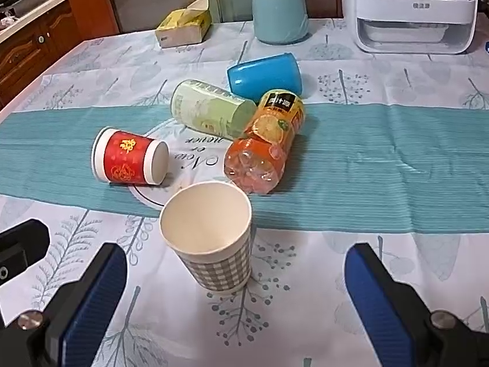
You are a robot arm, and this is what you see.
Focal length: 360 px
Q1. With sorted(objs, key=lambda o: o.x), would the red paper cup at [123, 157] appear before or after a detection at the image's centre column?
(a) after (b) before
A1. b

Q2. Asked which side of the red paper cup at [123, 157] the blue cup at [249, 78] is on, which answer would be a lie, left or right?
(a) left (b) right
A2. a

